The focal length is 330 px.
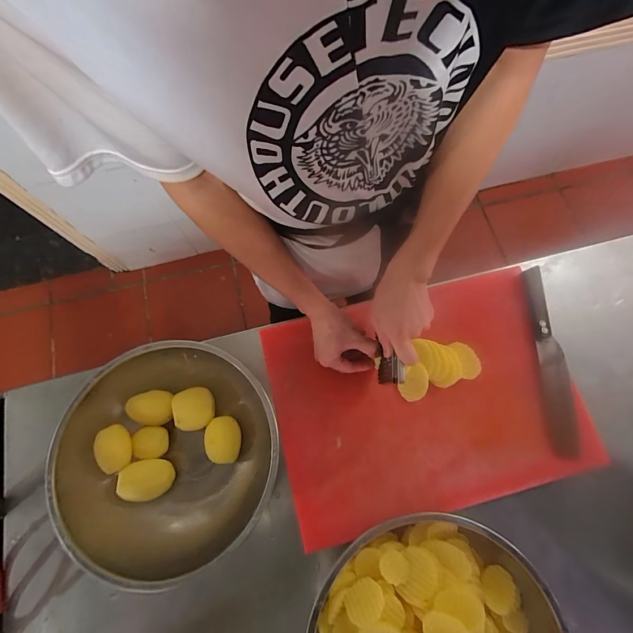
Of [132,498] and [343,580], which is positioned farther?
[132,498]

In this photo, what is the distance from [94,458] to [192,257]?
4.233 feet

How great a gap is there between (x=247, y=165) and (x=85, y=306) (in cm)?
171.8

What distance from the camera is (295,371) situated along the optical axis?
546mm

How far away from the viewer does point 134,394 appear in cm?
53.8

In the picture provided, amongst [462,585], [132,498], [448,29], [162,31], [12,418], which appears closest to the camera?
[162,31]

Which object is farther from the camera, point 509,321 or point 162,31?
point 509,321

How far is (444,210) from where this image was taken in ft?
1.276

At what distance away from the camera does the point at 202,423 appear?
52.4 centimetres

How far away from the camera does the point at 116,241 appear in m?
1.399

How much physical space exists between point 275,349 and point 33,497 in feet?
1.543

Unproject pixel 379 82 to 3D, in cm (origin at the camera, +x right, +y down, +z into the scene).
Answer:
(4.7, -17.5, 24.4)

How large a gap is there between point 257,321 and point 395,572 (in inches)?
49.95

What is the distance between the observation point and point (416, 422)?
0.545 meters

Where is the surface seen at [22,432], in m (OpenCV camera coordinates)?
(-0.513, 0.202, 0.567)

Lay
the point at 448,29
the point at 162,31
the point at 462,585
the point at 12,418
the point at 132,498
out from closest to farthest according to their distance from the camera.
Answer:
1. the point at 162,31
2. the point at 448,29
3. the point at 462,585
4. the point at 132,498
5. the point at 12,418

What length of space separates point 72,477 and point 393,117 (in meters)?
0.595

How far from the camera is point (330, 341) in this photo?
496 mm

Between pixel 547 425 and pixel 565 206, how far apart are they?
1703 mm

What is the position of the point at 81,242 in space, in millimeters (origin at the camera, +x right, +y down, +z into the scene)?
(-958, -301, 1323)

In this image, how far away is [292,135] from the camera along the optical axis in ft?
0.879

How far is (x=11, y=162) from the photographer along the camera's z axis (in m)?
0.975

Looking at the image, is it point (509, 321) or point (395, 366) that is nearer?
point (395, 366)
